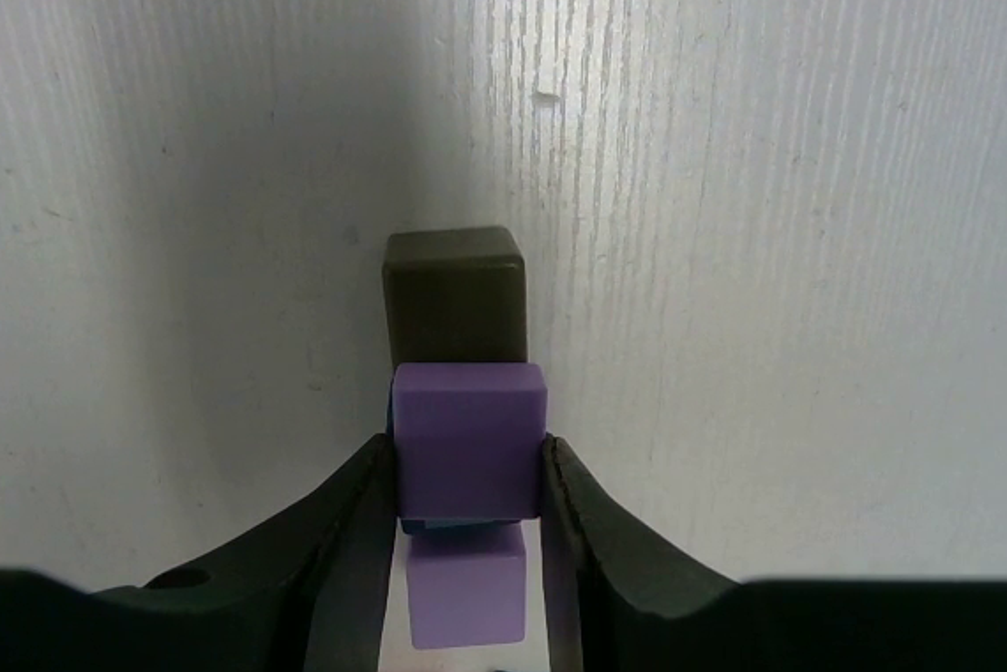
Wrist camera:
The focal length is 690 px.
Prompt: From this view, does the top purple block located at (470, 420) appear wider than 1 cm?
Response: yes

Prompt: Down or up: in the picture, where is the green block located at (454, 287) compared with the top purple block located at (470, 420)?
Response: up

